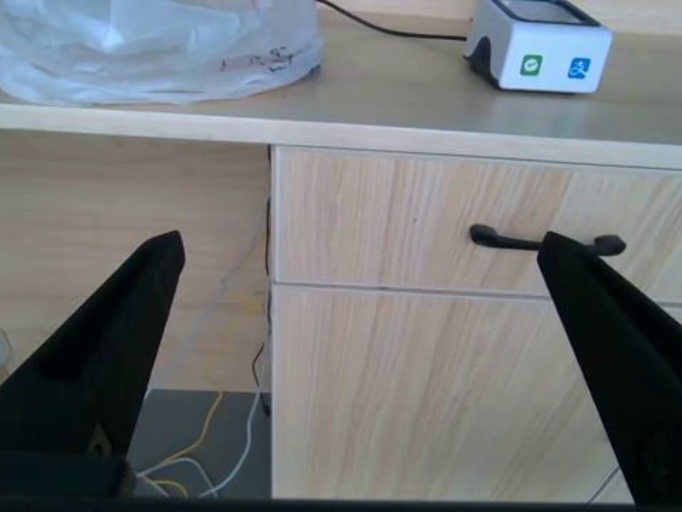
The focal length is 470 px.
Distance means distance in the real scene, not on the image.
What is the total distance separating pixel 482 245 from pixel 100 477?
0.342 metres

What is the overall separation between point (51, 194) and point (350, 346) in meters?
0.694

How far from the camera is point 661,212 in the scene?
370mm

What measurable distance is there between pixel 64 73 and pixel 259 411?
3.130 ft

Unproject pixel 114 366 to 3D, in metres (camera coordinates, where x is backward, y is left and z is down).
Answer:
(-0.087, 0.043, 0.021)

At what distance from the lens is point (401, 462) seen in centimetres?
57.4

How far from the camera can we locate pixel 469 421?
0.527 meters

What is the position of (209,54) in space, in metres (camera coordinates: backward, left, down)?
(-0.311, 0.088, -0.136)

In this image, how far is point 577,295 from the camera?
114 millimetres

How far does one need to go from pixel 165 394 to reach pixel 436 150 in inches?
40.14

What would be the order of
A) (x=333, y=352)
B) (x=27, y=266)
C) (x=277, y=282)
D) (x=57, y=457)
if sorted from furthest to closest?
(x=27, y=266)
(x=333, y=352)
(x=277, y=282)
(x=57, y=457)

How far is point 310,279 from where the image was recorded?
15.62 inches

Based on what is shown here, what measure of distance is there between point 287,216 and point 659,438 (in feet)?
0.974

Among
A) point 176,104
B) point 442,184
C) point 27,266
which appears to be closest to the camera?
point 176,104

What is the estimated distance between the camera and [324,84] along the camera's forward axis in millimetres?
379

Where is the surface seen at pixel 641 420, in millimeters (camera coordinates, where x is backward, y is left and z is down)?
(-88, -58, 32)

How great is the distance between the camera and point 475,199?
0.354m

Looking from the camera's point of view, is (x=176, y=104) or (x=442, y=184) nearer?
(x=176, y=104)

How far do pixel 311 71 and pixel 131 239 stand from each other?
63.7 centimetres

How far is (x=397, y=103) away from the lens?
0.355 meters

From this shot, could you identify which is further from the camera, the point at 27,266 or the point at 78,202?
the point at 27,266

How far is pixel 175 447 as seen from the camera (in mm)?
1033

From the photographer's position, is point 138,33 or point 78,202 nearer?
point 138,33
